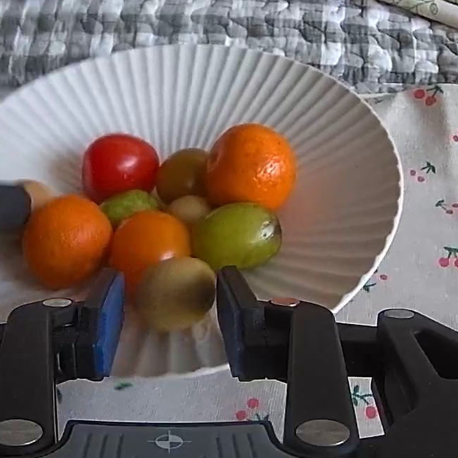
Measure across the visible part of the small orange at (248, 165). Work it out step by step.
True span ~ 3.8 cm
Endpoints: (207, 162), (296, 170)
Span in pixels = sqrt((296 - 207)**2 + (170 - 162)**2) = 89 px
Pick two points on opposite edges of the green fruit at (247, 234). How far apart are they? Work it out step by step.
True span ~ 3.5 cm
Endpoints: (191, 236), (280, 234)
Span in pixels = sqrt((280 - 191)**2 + (236 - 234)**2) = 89 px
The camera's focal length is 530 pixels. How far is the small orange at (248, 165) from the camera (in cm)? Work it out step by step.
Distance from the camera = focal length * true span / span in pixels = 530 * 3.8 / 89 = 22.6 cm
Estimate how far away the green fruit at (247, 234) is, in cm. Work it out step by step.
Distance from the camera = focal length * true span / span in pixels = 530 * 3.5 / 89 = 20.8 cm
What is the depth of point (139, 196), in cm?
23.0
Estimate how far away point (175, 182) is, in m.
0.243
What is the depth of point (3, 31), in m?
0.375
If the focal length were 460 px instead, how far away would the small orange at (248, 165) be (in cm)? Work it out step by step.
Distance from the camera = focal length * true span / span in pixels = 460 * 3.8 / 89 = 19.6 cm
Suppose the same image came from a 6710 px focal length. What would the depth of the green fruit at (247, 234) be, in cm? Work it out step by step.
Distance from the camera = focal length * true span / span in pixels = 6710 * 3.5 / 89 = 263.9 cm
